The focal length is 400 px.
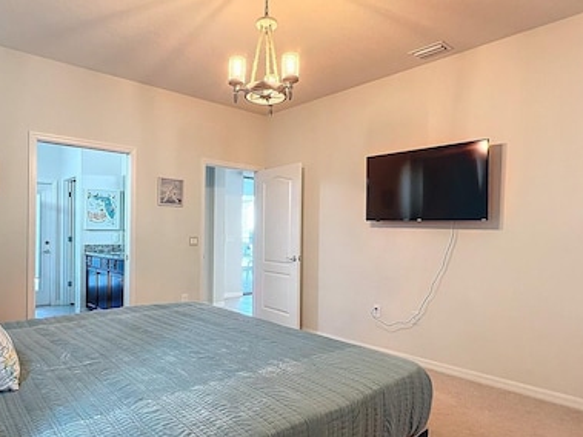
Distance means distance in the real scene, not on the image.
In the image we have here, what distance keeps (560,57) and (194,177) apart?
345 centimetres

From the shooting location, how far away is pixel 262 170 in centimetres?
525

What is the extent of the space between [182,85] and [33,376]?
343 centimetres

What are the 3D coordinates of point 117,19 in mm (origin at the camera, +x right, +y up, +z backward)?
(-1287, 1449, -2842)

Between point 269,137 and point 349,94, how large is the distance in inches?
50.8

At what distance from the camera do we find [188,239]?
4.50m

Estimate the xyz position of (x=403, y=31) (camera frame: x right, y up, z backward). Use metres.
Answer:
(0.83, 1.42, -3.19)

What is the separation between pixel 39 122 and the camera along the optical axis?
11.2 feet

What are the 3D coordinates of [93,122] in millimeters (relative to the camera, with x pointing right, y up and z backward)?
(-1969, 938, -3755)

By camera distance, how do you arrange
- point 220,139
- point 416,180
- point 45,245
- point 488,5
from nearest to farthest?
point 488,5, point 416,180, point 220,139, point 45,245

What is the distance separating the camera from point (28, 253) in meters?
3.34

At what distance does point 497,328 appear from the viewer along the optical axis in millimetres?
3330

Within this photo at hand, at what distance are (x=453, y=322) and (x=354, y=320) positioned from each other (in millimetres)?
1028

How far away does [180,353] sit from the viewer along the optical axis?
170cm

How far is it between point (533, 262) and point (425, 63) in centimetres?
194

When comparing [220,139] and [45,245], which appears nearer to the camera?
[220,139]

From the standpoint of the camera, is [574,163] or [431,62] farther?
[431,62]

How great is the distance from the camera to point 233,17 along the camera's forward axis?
2.86 metres

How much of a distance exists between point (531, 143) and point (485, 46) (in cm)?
90

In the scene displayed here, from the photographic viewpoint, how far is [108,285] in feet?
15.7

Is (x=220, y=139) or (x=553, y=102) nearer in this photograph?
(x=553, y=102)

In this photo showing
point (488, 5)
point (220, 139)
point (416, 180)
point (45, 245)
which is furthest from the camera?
point (45, 245)

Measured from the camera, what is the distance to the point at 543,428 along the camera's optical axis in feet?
8.55
